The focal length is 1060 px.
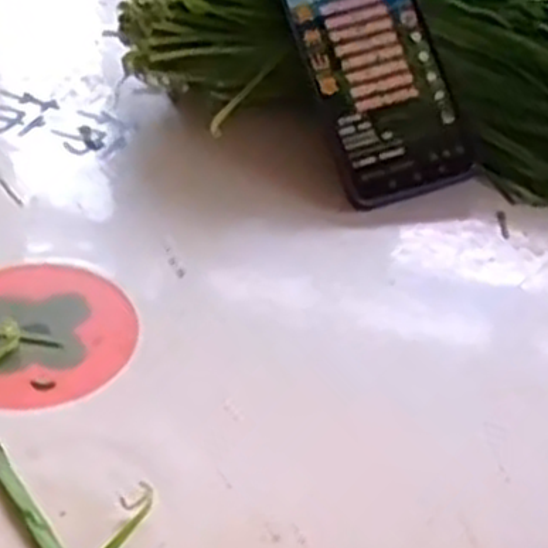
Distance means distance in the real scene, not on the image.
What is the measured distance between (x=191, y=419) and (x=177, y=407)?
1.0cm

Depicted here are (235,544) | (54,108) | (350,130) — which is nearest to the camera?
(235,544)

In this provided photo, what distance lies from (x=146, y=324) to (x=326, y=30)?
201mm

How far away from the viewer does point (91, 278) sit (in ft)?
1.759

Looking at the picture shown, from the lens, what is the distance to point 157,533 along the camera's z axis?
1.402 ft

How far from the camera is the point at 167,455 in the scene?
1.482ft

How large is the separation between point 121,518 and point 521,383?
0.618 feet

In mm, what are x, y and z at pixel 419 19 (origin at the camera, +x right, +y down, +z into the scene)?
(83, -145, 594)

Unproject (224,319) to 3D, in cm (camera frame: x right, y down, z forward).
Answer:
(-2.3, 2.1, 50.6)

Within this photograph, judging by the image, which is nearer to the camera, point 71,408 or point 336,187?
point 71,408

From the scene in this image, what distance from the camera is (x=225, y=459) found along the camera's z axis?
1.479 ft

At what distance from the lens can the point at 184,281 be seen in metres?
0.532

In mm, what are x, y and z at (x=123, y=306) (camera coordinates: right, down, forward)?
(-73, 15, 523)

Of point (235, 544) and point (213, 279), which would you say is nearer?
point (235, 544)

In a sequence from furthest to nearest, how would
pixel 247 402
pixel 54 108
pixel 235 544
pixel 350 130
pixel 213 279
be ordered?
pixel 54 108, pixel 350 130, pixel 213 279, pixel 247 402, pixel 235 544

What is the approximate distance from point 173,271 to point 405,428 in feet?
0.481

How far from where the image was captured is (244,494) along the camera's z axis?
0.440 metres

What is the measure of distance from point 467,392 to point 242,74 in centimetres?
24.0

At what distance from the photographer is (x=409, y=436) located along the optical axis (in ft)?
1.514

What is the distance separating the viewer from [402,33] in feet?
1.943

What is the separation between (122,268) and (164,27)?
0.522 feet

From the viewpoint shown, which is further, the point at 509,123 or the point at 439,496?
the point at 509,123

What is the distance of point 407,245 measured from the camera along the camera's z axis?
54.9cm
